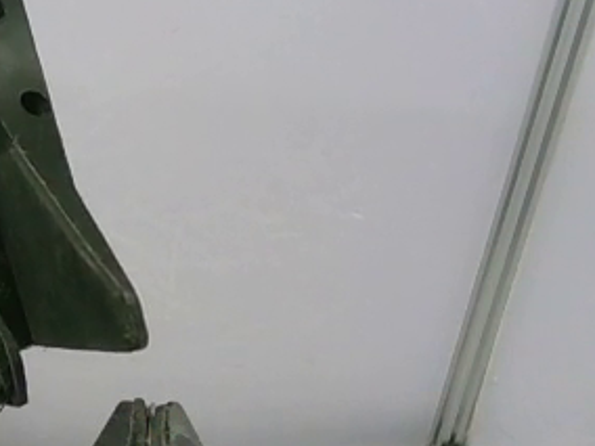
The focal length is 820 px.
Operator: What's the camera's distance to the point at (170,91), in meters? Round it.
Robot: The depth is 0.80 m.
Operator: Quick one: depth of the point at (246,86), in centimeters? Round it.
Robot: Somewhere near 83 cm.
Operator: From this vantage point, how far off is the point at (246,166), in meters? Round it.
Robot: The camera is 0.86 m from the point at (246,166).
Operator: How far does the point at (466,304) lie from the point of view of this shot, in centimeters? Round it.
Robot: Depth: 103 cm.
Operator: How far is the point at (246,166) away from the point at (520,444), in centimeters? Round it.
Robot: They're about 46 cm apart.
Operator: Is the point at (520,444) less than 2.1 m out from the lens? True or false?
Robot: True.
